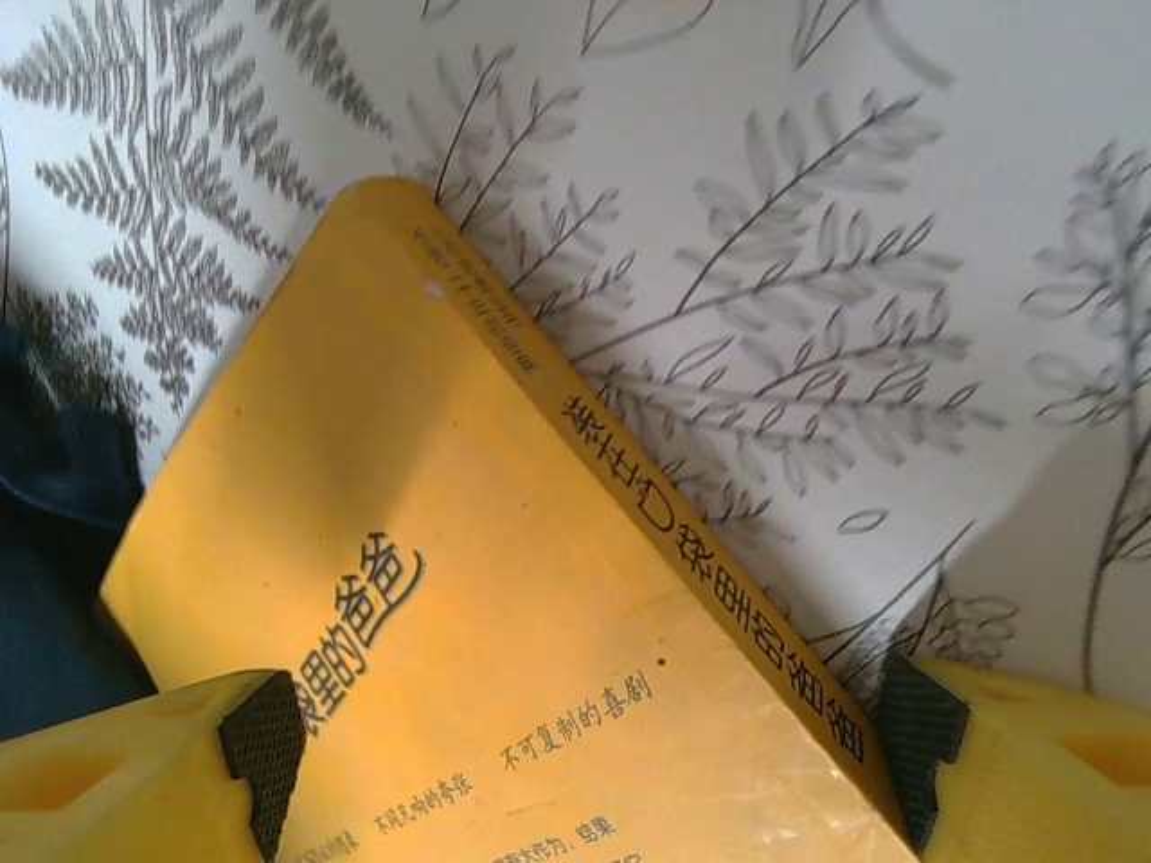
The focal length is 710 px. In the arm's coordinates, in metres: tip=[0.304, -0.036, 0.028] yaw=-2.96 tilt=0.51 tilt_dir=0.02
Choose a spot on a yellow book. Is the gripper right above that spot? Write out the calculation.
Yellow book: at (468, 666)
Spot straight below the gripper: (592, 695)
Gap right in the picture ~ -0.021 m
Gap up in the picture ~ -0.002 m
Picture right, in the arm's axes = (cos(yaw), sin(yaw)) = (cos(-2.96), sin(-2.96)) = (-0.984, -0.181)
Picture up, in the arm's axes = (-sin(yaw), cos(yaw)) = (0.181, -0.984)
Move = gap right * picture right + gap up * picture up = -0.021 * (-0.984, -0.181) + (-0.002) * (0.181, -0.984) = (0.020, 0.006) m
New position = tip + move = (0.304, -0.036) + (0.020, 0.006) = (0.324, -0.030) m
Distance to move = sqrt(0.020**2 + 0.006**2) = 0.021 m
Lined up (within 0.02 m)? 0.021 >= 0.02, so no
